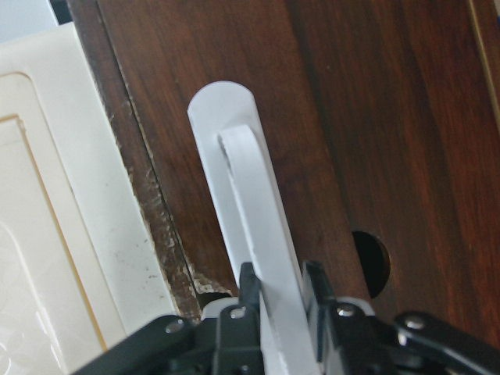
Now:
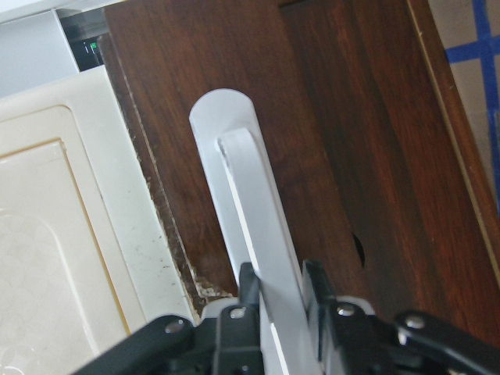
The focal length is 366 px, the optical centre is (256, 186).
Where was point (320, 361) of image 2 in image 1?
moved
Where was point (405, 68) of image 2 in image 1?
[449, 38]
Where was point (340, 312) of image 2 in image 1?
on the gripper
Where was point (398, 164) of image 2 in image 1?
[436, 156]
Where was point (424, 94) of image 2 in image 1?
[471, 72]
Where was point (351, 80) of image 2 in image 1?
[385, 51]
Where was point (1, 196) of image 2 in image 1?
out of view
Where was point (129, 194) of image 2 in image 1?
[106, 187]
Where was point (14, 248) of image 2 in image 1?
out of view
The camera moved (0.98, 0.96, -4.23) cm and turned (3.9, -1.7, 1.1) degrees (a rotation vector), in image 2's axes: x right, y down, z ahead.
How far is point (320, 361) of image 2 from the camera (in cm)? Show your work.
Same point in image 1: it moved, so can't triangulate
Depth by eye ≈ 12.4 cm
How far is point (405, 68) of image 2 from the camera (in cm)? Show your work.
Same point in image 1: (449, 38)
Lens distortion: small
Without the rotation = (449, 38) rotated by (-3.9, 1.7, -1.1) degrees = (455, 60)
Disparity in x = 455 - 405 = 50 px
Pixels from centre = 455 - 256 = 199 px
Depth = (focal length × move right - pixels from centre × move ahead) / disparity = (366 × 0.98 - 199 × (-4.23)) / 50 = (358.68 - (-841.77)) / 50 = 1200.45 / 50 = 24.0 cm
